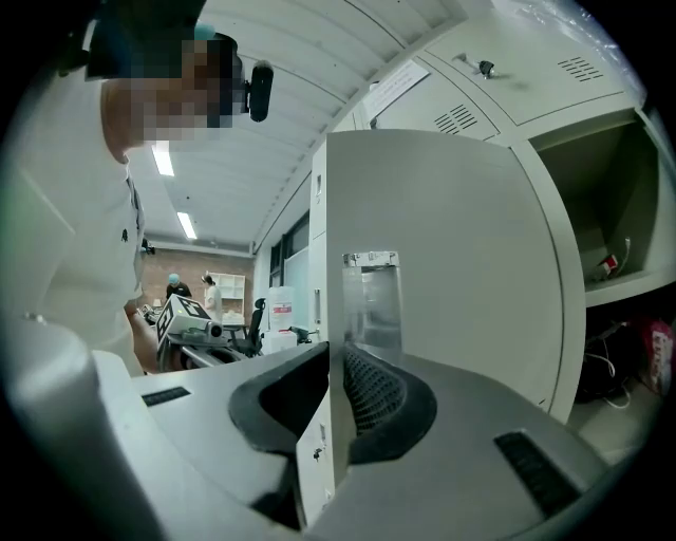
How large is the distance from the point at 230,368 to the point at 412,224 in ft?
0.50

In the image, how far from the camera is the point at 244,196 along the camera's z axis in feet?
7.94

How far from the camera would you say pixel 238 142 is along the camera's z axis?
139.1cm

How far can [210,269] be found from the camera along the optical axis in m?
3.83

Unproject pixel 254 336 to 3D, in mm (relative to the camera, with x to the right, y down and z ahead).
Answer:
(-1345, 1089, 2251)

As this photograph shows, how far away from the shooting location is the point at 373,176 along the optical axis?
12.9cm

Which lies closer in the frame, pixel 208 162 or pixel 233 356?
pixel 233 356

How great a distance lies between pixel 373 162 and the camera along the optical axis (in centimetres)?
13.1

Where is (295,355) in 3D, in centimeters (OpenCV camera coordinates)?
(-2.5, 5.1, 8.5)

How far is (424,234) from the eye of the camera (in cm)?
12.1

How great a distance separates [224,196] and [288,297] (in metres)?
2.23

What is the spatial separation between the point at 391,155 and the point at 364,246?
0.307 feet

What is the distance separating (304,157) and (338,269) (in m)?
2.25

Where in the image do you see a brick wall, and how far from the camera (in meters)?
(201, 264), 3.693 meters

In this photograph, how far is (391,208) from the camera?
0.408ft

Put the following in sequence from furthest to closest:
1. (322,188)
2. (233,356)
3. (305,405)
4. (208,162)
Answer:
(208,162)
(322,188)
(233,356)
(305,405)

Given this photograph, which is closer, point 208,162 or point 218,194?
point 208,162

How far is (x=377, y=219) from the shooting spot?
124mm
